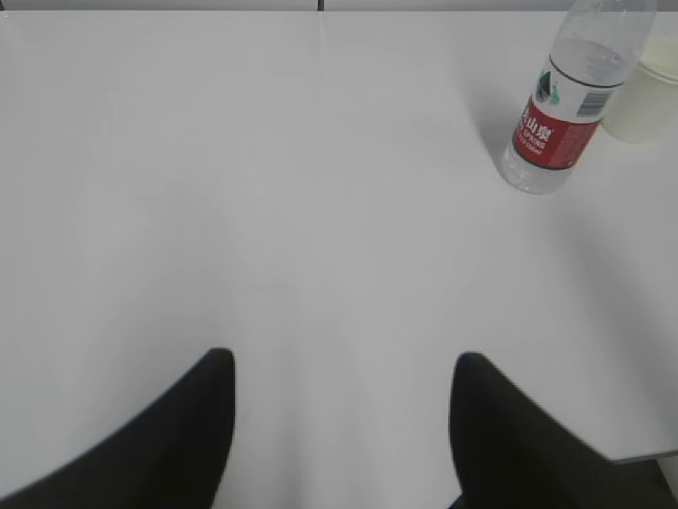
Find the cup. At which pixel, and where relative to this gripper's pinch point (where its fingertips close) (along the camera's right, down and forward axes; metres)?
(648, 94), offset (0.287, -0.165, 0.371)

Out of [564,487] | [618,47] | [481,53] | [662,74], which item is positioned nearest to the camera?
[564,487]

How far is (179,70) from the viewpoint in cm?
56.5

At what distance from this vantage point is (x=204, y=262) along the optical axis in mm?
400

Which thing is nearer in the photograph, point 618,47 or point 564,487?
point 564,487

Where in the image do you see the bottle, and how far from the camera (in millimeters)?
(564,111), 412 millimeters

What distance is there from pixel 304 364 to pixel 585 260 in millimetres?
258

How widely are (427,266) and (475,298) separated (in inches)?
1.75

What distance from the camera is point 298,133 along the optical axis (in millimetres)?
517

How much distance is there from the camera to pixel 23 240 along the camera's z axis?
0.395 m

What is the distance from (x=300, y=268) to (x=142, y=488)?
33.8cm

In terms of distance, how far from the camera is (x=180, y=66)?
1.867 ft

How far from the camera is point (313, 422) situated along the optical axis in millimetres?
328

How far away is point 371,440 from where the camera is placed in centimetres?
32.5

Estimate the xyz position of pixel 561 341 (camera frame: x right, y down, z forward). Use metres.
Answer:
(0.164, 0.077, 0.387)

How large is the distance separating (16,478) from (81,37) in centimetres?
47.5

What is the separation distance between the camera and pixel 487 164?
517 mm

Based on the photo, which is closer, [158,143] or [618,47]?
[618,47]

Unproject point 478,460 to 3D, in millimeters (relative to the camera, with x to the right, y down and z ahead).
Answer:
(27, 43, 102)
